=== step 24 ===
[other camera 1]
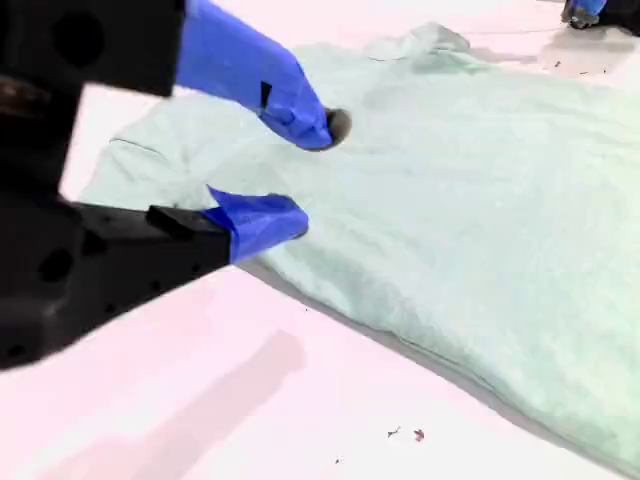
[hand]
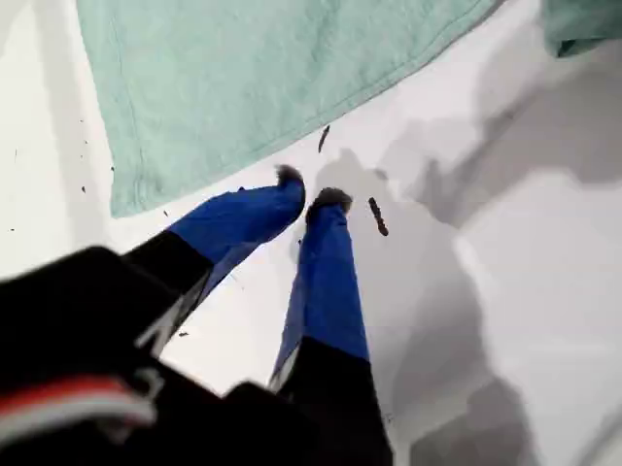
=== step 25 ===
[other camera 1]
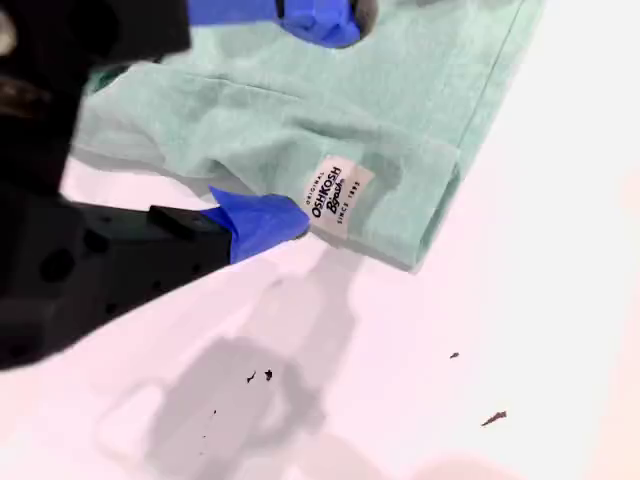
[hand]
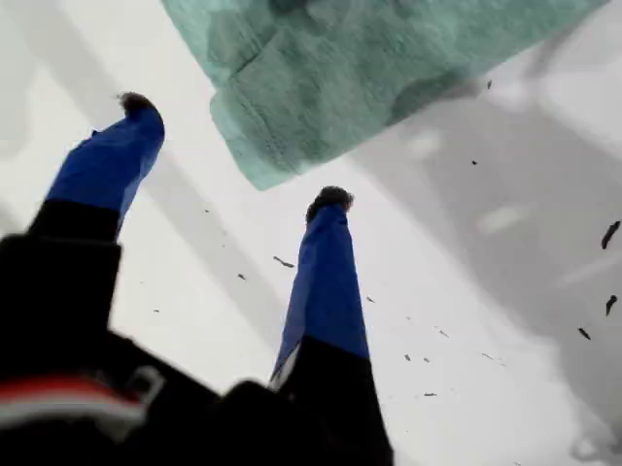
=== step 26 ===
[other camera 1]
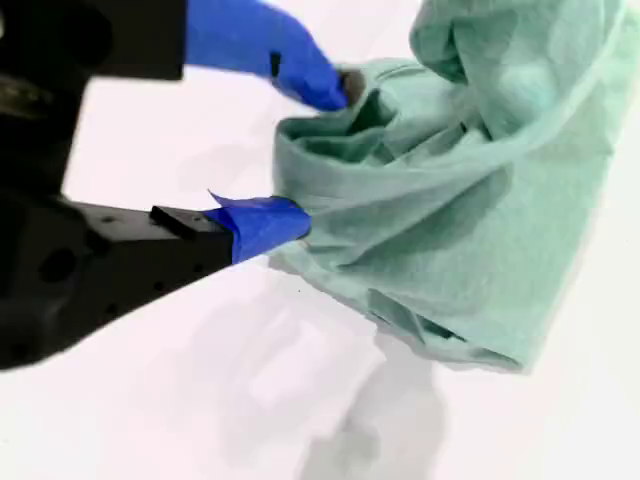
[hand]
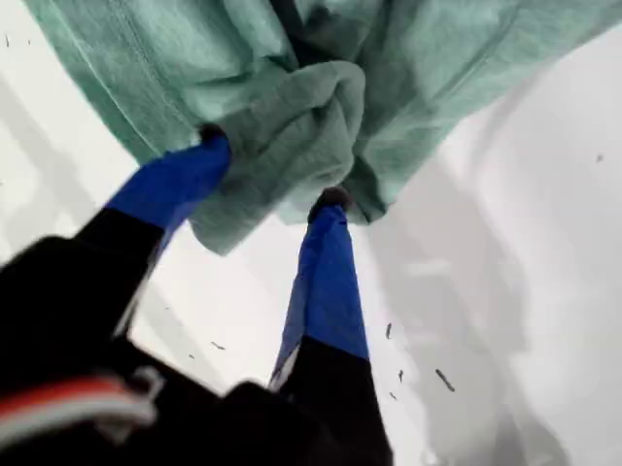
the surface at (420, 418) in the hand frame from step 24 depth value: 18 cm.
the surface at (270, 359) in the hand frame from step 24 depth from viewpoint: 21 cm.
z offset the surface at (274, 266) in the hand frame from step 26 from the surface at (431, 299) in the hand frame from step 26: 4 cm.
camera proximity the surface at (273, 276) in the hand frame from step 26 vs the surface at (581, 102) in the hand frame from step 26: The surface at (581, 102) in the hand frame from step 26.
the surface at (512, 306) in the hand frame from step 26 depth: 23 cm.
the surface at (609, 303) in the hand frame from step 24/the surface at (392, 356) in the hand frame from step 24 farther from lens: The surface at (392, 356) in the hand frame from step 24.
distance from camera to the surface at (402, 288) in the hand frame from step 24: 18 cm.
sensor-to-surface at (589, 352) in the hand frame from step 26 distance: 22 cm.
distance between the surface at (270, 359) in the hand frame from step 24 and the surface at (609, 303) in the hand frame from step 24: 13 cm.
